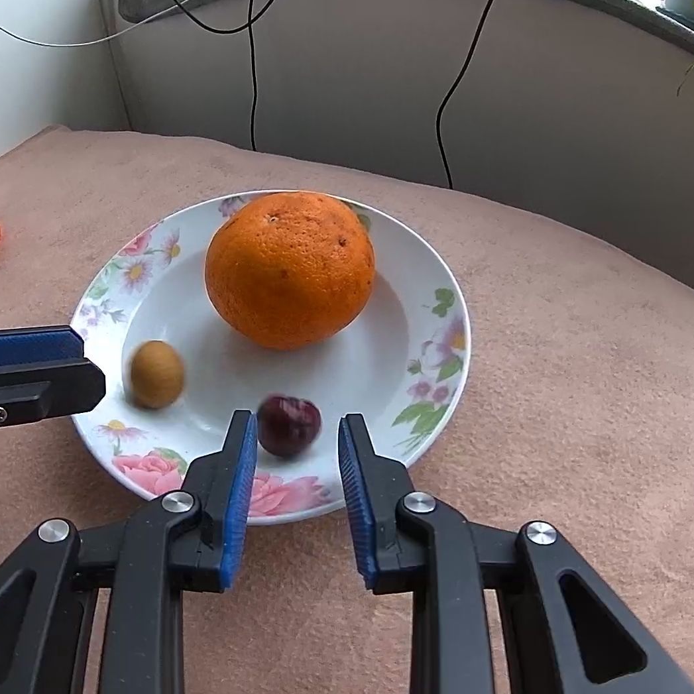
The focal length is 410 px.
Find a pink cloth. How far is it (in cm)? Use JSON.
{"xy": [615, 413], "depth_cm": 15.4}
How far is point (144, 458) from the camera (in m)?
0.137
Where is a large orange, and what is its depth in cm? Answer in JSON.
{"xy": [291, 266], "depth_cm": 15.1}
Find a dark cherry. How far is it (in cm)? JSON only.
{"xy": [288, 422], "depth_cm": 14.1}
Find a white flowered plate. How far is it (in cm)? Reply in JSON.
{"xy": [398, 365], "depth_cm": 16.7}
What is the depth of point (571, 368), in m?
0.174
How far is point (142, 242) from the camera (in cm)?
20.9
